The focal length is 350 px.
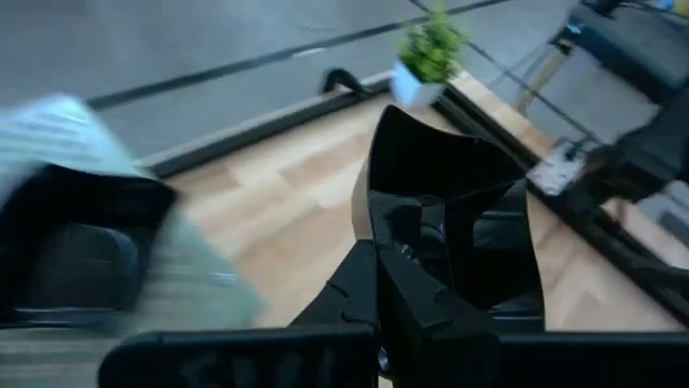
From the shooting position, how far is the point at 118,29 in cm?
187.9

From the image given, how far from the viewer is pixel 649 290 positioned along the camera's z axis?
51.6 cm

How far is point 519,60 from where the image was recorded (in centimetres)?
286.3

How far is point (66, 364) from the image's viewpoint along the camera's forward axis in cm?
17.5

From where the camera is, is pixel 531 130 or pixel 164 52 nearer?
pixel 531 130

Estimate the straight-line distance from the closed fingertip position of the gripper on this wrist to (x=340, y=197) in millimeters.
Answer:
368

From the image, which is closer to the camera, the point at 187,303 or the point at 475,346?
the point at 475,346

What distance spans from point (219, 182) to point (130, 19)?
6.874 feet

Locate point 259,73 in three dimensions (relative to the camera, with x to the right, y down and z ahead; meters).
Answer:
(-0.498, -0.700, 1.975)

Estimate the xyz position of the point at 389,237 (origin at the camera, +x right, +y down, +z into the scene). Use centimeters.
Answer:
(1.7, 1.7, 14.5)

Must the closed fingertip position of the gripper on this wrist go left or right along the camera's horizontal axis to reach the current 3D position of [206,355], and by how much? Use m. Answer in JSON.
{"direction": "left", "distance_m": 0.025}

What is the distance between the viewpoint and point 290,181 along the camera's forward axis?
1.540ft

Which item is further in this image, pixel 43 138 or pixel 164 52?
pixel 164 52

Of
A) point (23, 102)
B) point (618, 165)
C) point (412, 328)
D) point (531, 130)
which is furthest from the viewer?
point (23, 102)

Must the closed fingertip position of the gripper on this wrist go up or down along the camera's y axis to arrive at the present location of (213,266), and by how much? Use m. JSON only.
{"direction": "down", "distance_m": 0.026}

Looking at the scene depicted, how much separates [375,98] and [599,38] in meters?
0.554

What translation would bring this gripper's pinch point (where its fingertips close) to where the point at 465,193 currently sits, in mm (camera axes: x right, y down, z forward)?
(45, -21, 54)

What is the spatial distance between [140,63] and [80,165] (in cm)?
189.4

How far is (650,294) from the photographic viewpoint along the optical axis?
1.694ft

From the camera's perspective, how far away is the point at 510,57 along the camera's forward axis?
2.864 metres

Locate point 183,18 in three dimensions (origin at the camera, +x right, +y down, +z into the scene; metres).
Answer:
(-0.988, -1.073, 2.080)

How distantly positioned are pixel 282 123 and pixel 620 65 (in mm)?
752

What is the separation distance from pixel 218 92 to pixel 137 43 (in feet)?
1.755

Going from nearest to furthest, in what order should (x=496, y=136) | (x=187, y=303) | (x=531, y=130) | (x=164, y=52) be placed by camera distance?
(x=187, y=303) → (x=496, y=136) → (x=531, y=130) → (x=164, y=52)

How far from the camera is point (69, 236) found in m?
0.200

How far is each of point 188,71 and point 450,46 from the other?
5.583 feet

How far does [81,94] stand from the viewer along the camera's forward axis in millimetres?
1565
